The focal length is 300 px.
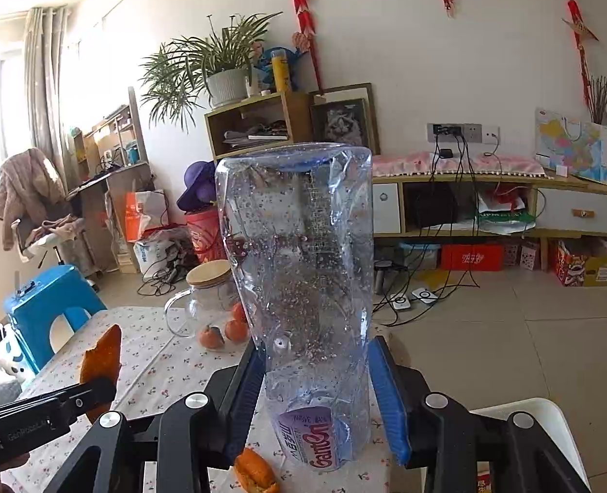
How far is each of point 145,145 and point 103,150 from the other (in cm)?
68.2

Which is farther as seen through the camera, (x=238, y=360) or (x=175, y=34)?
(x=175, y=34)

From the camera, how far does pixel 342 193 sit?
85mm

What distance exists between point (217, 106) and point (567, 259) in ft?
5.334

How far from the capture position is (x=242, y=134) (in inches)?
47.54

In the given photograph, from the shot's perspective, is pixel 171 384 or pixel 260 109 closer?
pixel 171 384

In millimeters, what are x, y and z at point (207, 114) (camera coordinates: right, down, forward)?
(-429, -592, 1192)

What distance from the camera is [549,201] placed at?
845 mm

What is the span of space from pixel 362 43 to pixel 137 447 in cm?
147.8

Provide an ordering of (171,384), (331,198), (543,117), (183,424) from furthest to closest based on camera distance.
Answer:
(543,117), (171,384), (331,198), (183,424)

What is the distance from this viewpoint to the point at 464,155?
99.6 cm

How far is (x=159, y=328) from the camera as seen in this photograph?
1.838 feet

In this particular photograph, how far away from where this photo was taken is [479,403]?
0.564m

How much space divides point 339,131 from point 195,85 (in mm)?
721

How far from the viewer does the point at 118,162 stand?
72.52 inches

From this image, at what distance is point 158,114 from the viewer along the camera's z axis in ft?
4.246

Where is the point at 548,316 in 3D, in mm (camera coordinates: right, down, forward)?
(838, 222, 749)

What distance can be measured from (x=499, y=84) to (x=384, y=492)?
4.772 feet

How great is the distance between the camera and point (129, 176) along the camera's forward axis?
5.734 ft

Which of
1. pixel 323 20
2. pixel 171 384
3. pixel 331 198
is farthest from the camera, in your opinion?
pixel 323 20

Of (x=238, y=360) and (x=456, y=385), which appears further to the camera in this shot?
(x=456, y=385)

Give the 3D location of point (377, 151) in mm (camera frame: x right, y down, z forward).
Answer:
(337, -442, 1305)

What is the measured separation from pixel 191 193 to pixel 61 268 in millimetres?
809
